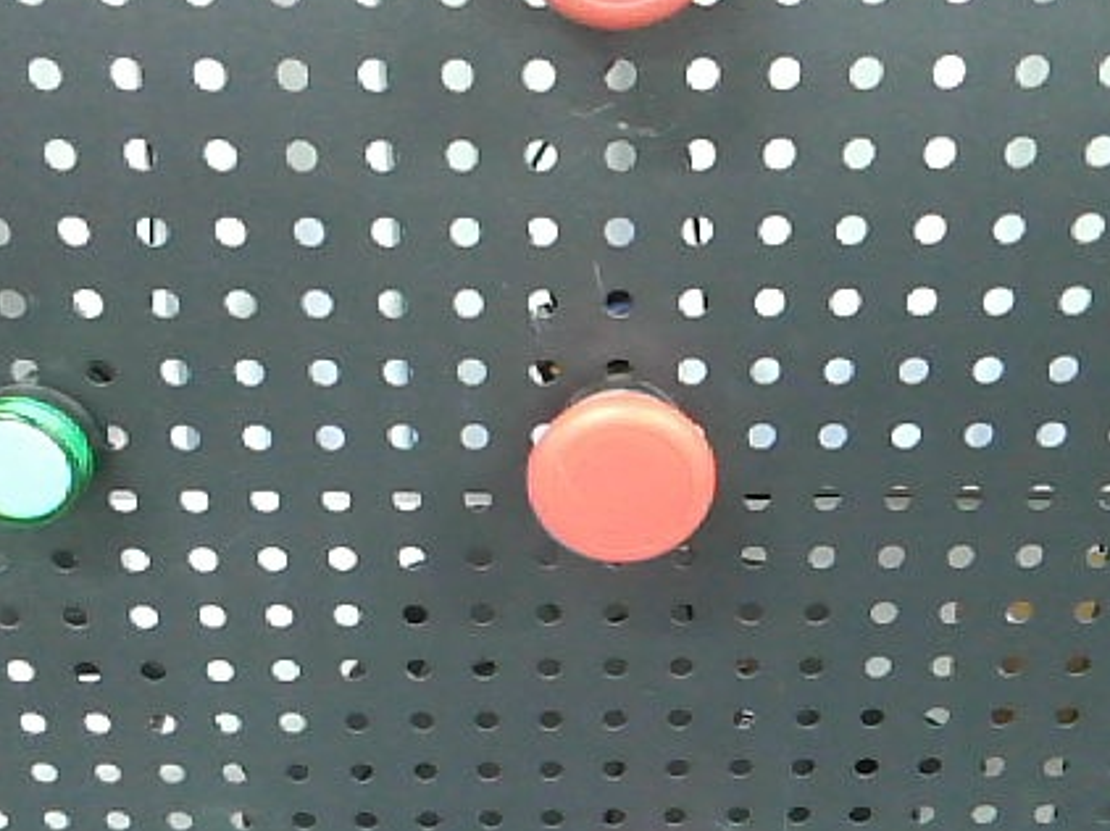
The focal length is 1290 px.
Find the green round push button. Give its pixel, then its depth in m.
(19, 458), 0.273 m
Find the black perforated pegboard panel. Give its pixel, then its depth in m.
(256, 138), 0.255 m
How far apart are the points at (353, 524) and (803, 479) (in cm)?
10.2
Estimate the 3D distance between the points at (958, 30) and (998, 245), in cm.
4.5
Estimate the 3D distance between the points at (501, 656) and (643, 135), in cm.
12.9
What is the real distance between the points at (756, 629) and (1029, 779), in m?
0.087
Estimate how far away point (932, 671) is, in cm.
31.3
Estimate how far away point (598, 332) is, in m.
0.274
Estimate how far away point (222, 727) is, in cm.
32.0
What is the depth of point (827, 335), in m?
0.272
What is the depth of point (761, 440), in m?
0.284
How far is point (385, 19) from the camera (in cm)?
24.5
